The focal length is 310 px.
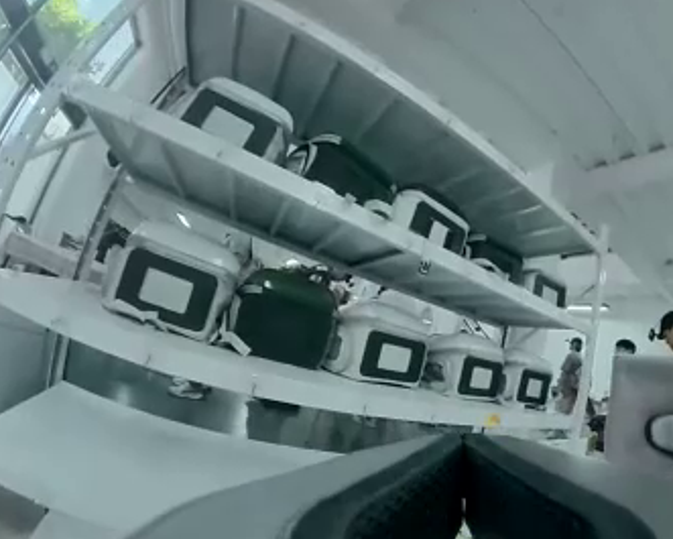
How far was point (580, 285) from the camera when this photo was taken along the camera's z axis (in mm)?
3619

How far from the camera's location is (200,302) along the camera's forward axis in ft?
2.619

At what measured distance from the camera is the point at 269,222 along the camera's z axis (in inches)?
45.84

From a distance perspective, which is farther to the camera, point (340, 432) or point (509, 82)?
point (340, 432)

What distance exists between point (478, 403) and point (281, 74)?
1301mm

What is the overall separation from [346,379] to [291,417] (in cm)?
220.1

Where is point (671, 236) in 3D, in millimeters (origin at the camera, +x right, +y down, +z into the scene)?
(3337, -406, 1864)

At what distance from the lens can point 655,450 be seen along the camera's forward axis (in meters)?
0.109

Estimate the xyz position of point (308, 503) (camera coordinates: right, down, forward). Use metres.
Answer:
(-0.011, 0.057, 0.068)

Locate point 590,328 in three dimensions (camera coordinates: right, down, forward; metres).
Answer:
(1.085, 0.265, 1.003)

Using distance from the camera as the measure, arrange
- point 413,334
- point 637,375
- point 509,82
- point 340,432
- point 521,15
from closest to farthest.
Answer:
point 637,375 < point 413,334 < point 521,15 < point 509,82 < point 340,432

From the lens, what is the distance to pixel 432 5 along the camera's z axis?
137.9 centimetres

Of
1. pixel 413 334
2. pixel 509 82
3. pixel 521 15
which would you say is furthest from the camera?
pixel 509 82

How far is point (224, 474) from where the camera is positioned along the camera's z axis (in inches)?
33.74

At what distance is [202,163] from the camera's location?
80.2 cm

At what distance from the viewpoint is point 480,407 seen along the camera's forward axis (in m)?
0.834

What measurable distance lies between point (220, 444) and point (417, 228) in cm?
102.4

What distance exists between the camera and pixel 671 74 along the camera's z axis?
84.1 centimetres

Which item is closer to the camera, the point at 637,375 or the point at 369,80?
the point at 637,375

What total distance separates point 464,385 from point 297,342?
1.961ft

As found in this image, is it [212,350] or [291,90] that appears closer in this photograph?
[212,350]

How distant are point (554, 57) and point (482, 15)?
48.8 cm

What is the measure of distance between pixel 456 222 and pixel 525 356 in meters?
0.651
